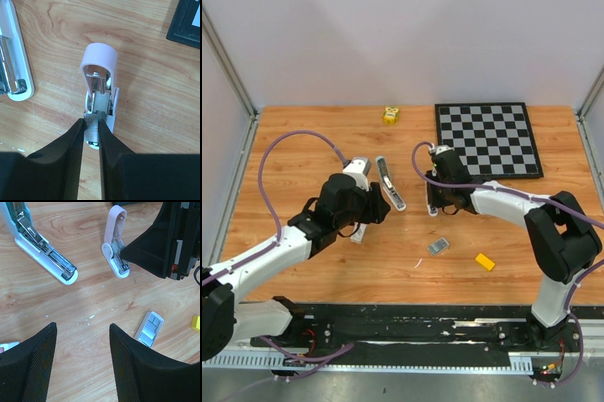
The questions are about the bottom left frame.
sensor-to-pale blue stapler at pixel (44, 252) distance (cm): 24
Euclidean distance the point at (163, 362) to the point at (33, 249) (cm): 22
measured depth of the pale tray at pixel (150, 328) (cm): 31
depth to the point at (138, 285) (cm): 33
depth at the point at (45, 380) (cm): 10
